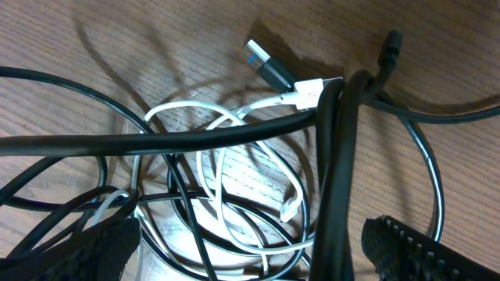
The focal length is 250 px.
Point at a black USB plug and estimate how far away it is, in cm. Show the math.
Position in the image: (268, 66)
Opposite edges: (245, 46), (292, 90)
Apparent size = √((292 − 245)² + (90 − 46)²) = 64 px
Real size ≈ 3.3 cm
Depth = focal length × real size / apparent size = 250 × 3.3 / 64 = 12.9 cm
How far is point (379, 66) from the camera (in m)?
0.128
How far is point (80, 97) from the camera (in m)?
0.151
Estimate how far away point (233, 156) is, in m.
0.155
